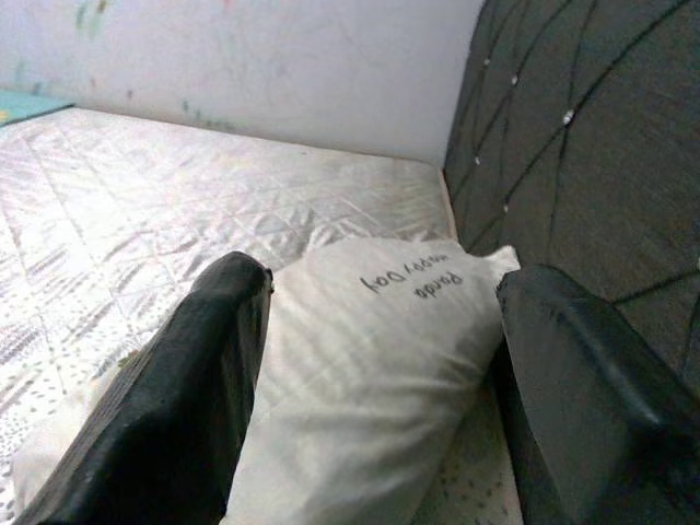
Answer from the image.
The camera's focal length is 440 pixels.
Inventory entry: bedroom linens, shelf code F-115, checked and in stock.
Prompt: Depth reading at the spot at [230, 160]?
Response: 1258 mm

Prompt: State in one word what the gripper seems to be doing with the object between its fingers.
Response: Grasping

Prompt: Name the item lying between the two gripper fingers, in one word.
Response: Pillow

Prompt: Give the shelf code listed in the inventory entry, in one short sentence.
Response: The shelf code is F-115.

Prompt: Please tell me whether the spot @ [372, 327] or the spot at [512, 296] is farther from the camera.
Response: the spot @ [372, 327]

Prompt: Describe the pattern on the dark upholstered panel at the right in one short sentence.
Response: It has crossing diagonal lines that form diamonds, with small shiny studs where they meet.

Prompt: Tell me the distance from the viewpoint to the spot at [255, 246].
Response: 897 mm

